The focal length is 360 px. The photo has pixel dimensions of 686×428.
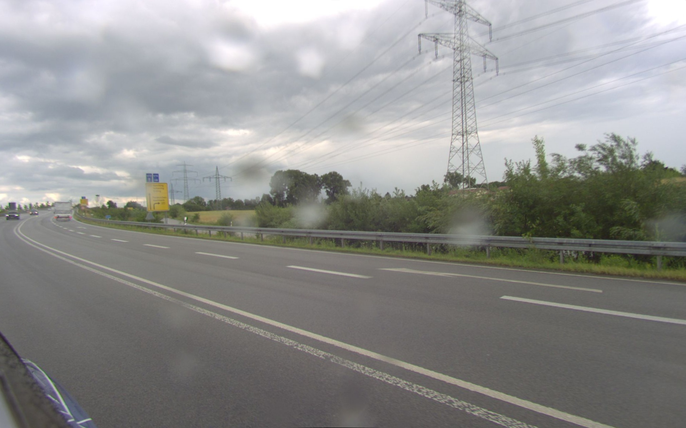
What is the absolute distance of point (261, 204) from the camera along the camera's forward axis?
5282cm

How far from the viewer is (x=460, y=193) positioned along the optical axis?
18.7 metres

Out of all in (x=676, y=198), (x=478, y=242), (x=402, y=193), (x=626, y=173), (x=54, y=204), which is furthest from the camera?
(x=54, y=204)

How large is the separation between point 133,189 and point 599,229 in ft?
121

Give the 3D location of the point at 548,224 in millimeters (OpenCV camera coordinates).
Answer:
(8620, 452, 14574)

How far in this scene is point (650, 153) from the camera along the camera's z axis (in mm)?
13040

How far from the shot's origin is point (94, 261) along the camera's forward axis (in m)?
12.0

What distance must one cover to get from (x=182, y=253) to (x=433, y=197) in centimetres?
1190

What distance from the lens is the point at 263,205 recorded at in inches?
2080

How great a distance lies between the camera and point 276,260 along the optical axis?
11.9 meters

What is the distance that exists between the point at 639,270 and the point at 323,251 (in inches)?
401

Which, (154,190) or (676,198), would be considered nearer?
(676,198)

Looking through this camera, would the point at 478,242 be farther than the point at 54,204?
No

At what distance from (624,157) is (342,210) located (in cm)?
1369

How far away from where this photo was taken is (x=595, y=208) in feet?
42.4

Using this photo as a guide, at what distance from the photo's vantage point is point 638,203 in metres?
13.1

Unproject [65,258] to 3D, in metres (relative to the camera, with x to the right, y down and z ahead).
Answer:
(-10.14, 1.64, 13.29)

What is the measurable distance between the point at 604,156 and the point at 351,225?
1215 cm

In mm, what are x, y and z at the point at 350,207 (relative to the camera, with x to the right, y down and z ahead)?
(760, -289, 21494)

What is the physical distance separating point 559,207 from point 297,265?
1027 centimetres

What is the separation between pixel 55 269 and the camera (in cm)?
1046

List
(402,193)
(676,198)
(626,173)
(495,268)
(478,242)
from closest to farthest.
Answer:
(495,268)
(478,242)
(676,198)
(626,173)
(402,193)

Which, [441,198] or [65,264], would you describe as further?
[441,198]
